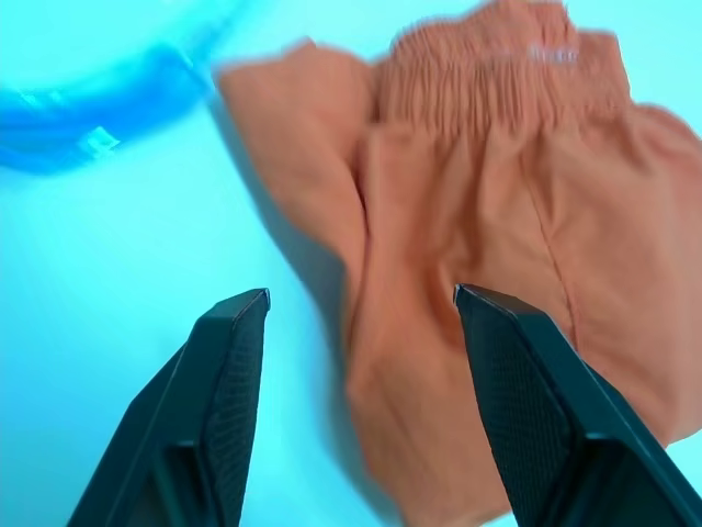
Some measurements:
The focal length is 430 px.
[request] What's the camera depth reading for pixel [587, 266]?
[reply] 6.0 inches
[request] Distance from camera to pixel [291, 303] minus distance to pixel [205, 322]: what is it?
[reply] 3.4 inches
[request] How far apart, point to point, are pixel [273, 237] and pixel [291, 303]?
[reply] 1.1 inches
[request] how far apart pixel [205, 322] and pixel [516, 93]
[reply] 6.5 inches
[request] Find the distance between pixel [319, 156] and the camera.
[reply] 6.5 inches
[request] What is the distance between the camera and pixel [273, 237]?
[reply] 6.8 inches
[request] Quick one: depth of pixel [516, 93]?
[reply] 7.2 inches
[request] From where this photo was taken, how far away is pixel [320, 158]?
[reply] 6.5 inches
